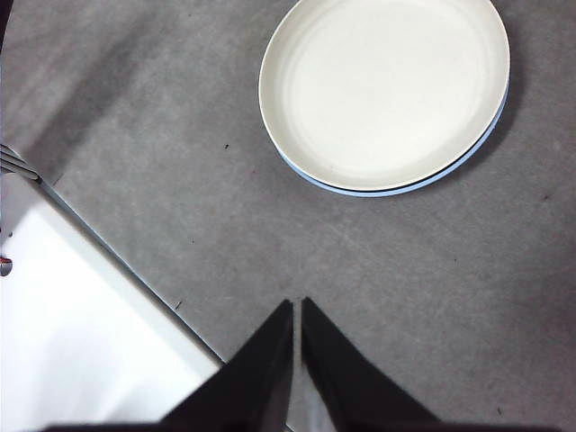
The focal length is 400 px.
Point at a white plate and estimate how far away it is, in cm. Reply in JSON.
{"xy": [381, 90], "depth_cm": 35.8}
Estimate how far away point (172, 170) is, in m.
0.413
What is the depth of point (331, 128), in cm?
36.2
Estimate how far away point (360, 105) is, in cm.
36.0
